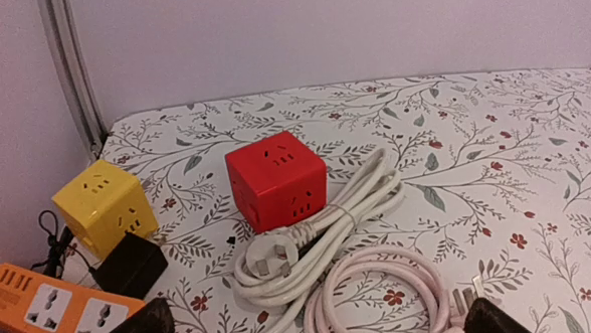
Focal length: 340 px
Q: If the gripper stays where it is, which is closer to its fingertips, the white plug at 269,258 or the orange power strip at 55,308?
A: the white plug
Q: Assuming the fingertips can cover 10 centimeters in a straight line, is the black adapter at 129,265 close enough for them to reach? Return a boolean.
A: false
